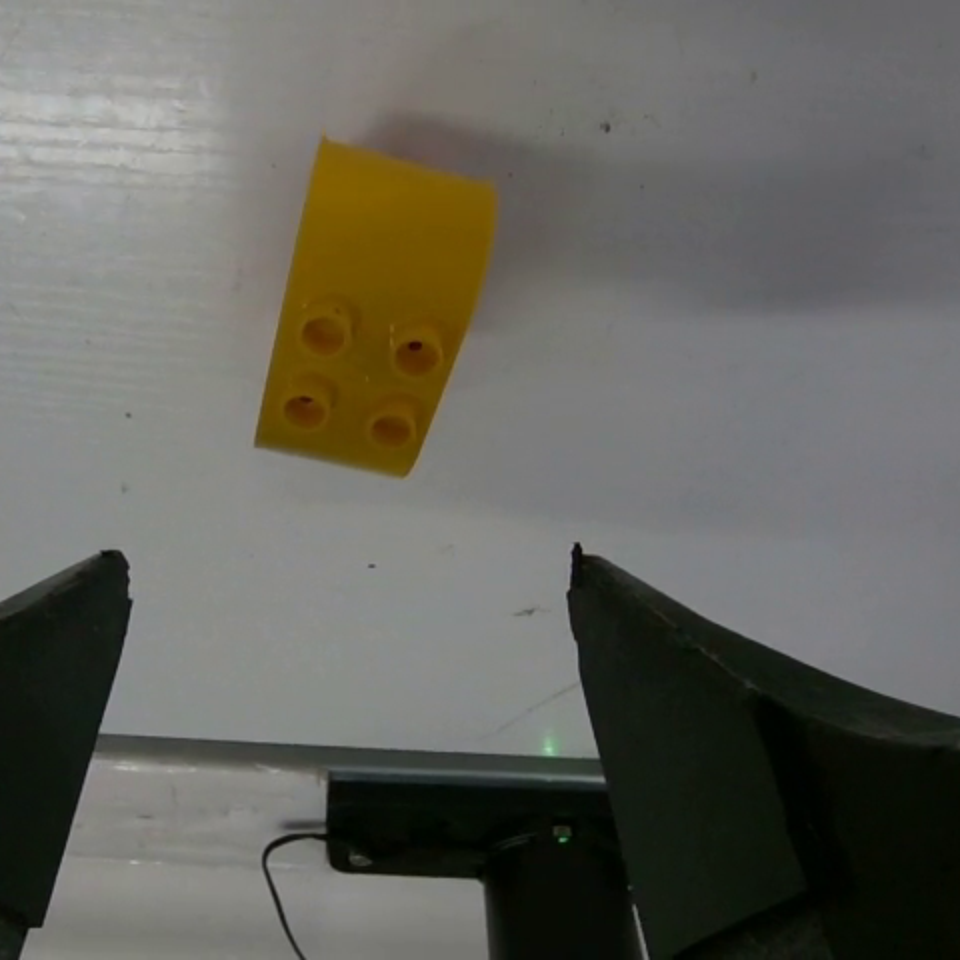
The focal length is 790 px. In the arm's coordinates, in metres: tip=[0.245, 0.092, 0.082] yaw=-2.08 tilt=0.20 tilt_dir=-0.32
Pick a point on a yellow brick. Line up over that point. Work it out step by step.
Yellow brick: pixel (377, 305)
Where the gripper would land: (367, 368)
Gap right in the image: about 0.005 m
Gap up in the image: about 0.046 m
Image right, in the arm's axes = (cos(yaw), sin(yaw)) = (cos(-2.08), sin(-2.08)) = (-0.487, -0.873)
Image up, in the arm's axes = (-sin(yaw), cos(yaw)) = (0.873, -0.487)
Move = gap right * image right + gap up * image up = 0.005 * (-0.487, -0.873) + 0.046 * (0.873, -0.487) = (0.038, -0.027) m
New position = tip + move = (0.245, 0.092) + (0.038, -0.027) = (0.283, 0.065) m
Distance to move = sqrt(0.038^2 + (-0.027)^2) = 0.047 m
Lined up before moving (within 0.02 m)? 0.047 >= 0.02, so no
